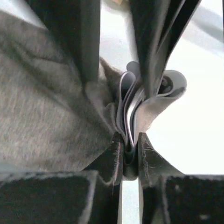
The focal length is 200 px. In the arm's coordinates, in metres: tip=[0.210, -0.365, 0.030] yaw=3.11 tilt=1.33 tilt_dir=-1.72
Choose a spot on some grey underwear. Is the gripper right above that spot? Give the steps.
Grey underwear: at (20, 107)
Going straight down, the gripper lands at: (133, 137)
Gap right in the picture ≈ -0.080 m
Gap up in the picture ≈ 0.018 m
Picture right, in the arm's axes = (cos(yaw), sin(yaw)) = (cos(3.11), sin(3.11)) = (-1.000, 0.032)
Picture up, in the arm's axes = (-sin(yaw), cos(yaw)) = (-0.032, -1.000)
Move = gap right · picture right + gap up · picture up = -0.080 · (-1.000, 0.032) + 0.018 · (-0.032, -1.000) = (0.079, -0.021) m
Target = tip + move = (0.210, -0.365) + (0.079, -0.021) = (0.289, -0.386) m
Length of the move = √(0.079² + (-0.021)²) = 0.082 m
Lined up (within 0.02 m)? 0.082 ≥ 0.02, so no
